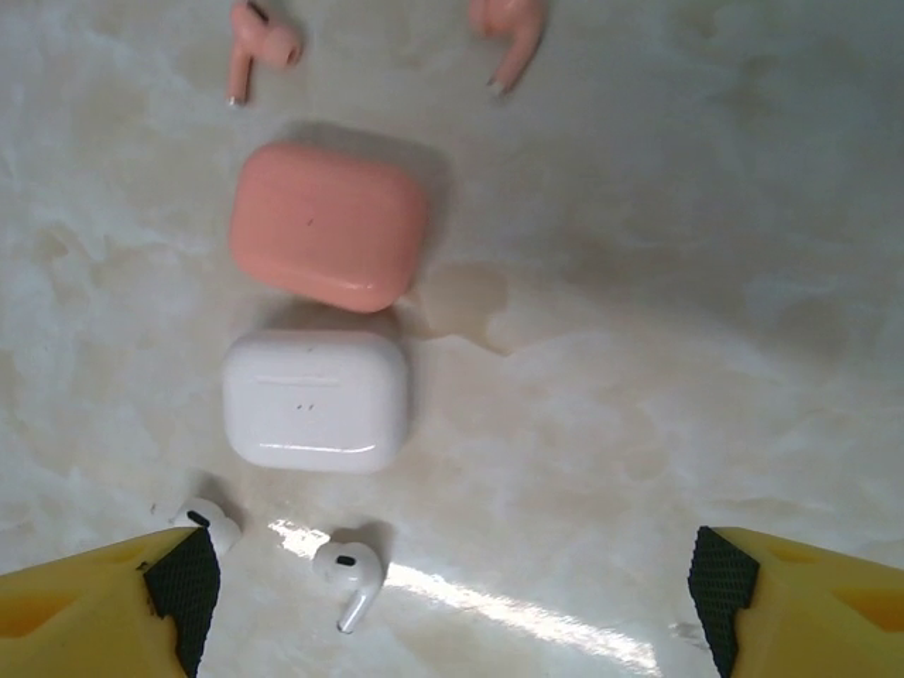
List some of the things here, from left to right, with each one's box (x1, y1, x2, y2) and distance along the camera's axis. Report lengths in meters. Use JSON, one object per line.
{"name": "white wireless earbud", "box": [172, 497, 242, 558], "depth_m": 0.190}
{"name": "white earbud case", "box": [223, 331, 408, 473], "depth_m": 0.169}
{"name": "pink wireless earbud", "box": [227, 1, 302, 106], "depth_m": 0.171}
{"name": "pink earbud case", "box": [230, 143, 428, 312], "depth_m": 0.161}
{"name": "white wireless earbud", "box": [312, 542, 384, 634], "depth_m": 0.175}

